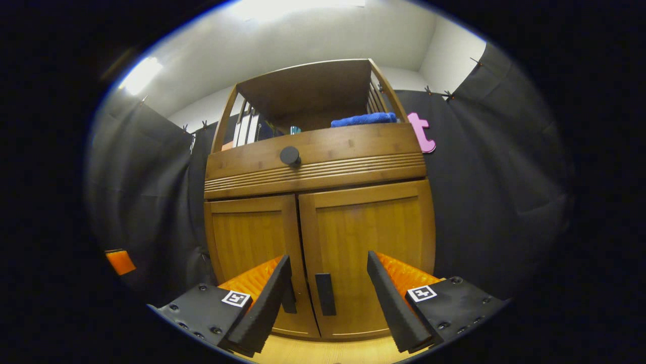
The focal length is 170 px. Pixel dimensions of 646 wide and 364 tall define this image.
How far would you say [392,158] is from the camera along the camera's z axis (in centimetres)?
31.6

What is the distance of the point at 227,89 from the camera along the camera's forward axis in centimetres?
159.3

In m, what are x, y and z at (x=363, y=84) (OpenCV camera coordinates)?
(0.190, -0.563, 0.627)

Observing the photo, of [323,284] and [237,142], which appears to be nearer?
[323,284]

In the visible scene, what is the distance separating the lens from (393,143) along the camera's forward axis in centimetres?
32.5

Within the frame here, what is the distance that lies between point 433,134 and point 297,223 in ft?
3.106

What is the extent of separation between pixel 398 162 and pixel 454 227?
2.285 ft

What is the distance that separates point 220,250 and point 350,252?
324mm

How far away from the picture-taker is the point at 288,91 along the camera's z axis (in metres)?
0.658

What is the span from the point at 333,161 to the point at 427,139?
2.481 ft

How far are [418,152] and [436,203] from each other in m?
0.554

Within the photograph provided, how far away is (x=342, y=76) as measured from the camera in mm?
584

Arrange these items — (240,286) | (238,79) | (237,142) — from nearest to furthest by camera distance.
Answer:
(240,286)
(237,142)
(238,79)

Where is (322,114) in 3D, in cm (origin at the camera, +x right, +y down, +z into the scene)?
(-1.0, -45.1, 81.4)

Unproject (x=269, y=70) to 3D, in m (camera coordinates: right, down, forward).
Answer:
(-0.791, -1.893, 1.655)

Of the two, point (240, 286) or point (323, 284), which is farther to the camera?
point (323, 284)

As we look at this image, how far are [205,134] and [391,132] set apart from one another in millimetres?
1393

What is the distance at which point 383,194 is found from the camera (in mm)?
300

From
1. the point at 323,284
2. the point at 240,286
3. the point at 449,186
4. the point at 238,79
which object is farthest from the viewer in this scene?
the point at 238,79

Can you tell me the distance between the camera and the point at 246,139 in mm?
474

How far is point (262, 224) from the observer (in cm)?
32.3

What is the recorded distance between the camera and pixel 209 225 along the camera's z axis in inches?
13.42

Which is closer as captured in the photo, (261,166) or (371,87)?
(261,166)
